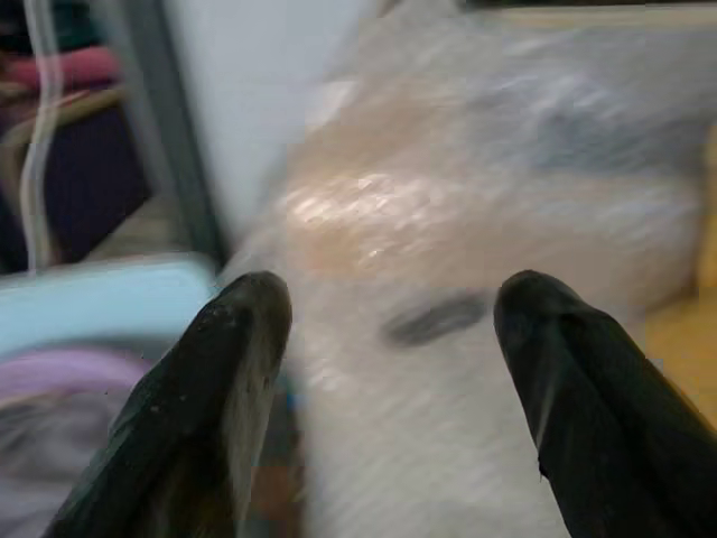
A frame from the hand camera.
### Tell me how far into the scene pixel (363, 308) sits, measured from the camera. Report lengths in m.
0.240 metres, roughly.

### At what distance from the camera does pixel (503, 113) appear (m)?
I'd estimate 0.211 metres.

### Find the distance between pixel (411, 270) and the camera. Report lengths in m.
That's 0.223 metres.

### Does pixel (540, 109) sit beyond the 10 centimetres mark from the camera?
yes

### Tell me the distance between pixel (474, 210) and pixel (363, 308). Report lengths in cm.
7.7 centimetres or so.

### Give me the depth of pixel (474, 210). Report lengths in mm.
I'd say 207 millimetres.

